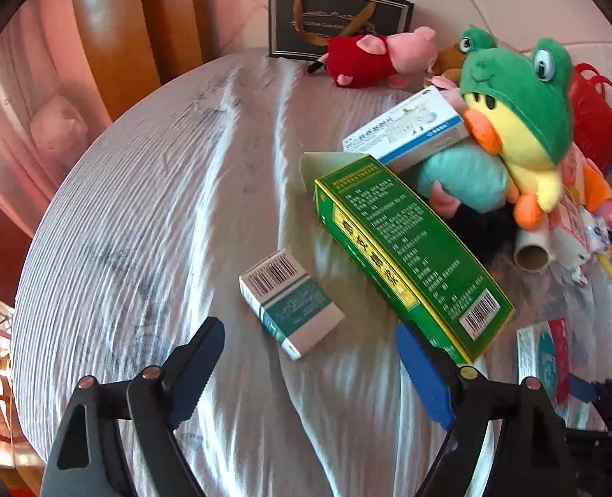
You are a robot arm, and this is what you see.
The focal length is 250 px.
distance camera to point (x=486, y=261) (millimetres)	193
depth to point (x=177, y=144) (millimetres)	261
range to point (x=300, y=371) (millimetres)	149
